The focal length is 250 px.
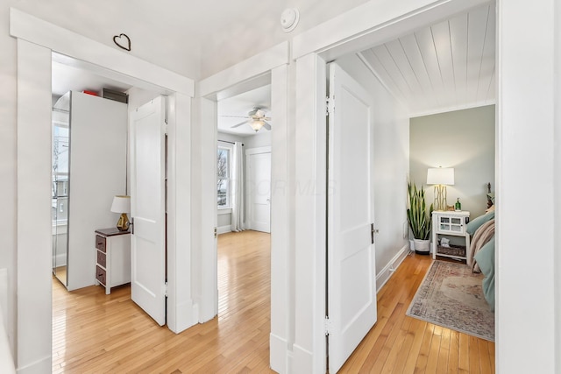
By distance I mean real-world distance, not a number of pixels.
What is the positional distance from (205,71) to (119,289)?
2653 mm

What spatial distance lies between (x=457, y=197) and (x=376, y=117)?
2513 millimetres

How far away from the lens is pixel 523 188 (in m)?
0.96

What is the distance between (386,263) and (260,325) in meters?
1.82

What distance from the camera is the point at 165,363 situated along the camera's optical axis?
173 centimetres

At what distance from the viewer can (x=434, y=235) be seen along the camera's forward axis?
13.5 feet

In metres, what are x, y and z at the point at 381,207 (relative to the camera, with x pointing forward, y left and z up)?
(3.04, -1.22, -0.24)

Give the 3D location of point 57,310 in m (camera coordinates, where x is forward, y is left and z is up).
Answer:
(2.45, 2.16, -1.20)

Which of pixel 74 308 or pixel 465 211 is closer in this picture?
pixel 74 308

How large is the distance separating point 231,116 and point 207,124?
8.86 ft

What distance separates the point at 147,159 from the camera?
91.2 inches

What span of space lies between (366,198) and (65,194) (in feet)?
11.6

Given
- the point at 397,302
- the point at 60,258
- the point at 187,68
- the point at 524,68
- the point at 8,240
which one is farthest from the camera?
the point at 60,258

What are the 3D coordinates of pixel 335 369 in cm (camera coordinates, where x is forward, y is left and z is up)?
(160, -35, -116)

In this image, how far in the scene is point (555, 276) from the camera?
3.00 ft

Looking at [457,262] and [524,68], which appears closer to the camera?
[524,68]

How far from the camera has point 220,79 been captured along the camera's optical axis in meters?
2.01

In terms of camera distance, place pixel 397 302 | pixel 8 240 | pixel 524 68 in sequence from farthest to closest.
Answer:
1. pixel 397 302
2. pixel 8 240
3. pixel 524 68

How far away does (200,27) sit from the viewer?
6.67ft

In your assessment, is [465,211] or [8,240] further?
[465,211]

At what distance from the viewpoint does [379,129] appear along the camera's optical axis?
304 cm

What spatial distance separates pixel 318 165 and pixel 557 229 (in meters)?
1.02

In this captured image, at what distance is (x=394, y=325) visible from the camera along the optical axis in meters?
2.21
